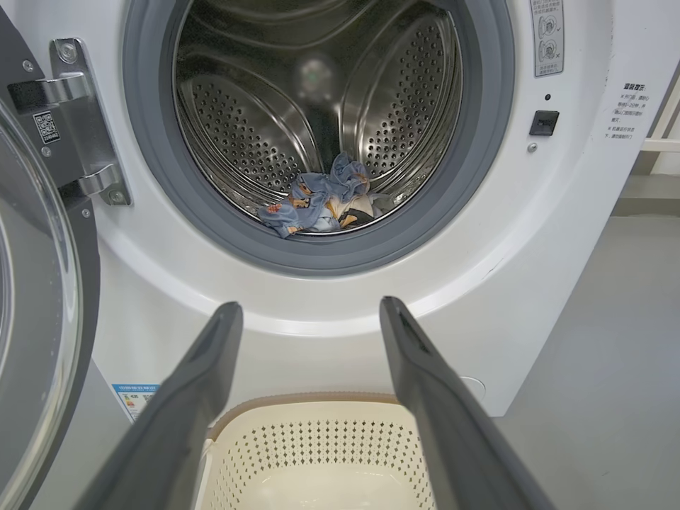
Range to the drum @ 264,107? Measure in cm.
About 56.8 cm.
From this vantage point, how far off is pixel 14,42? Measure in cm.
About 18.7 cm.
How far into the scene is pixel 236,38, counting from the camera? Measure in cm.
About 50.5 cm.
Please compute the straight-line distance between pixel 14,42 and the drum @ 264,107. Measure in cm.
About 40.5 cm.
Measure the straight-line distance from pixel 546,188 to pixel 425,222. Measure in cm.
About 11.7 cm.
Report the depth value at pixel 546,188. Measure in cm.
About 33.6 cm.
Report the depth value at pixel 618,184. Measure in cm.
About 32.4 cm.
